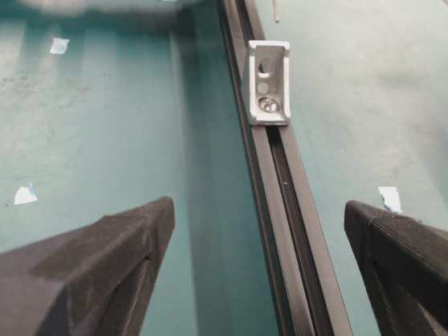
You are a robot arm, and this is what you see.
**Question:** I'm curious how wide the fitting is. In m, please. Leave out the unit.
**Answer:** 0.02

**Question:** Camera-to-fitting range? In m, please. Leave out the unit.
**Answer:** 0.25

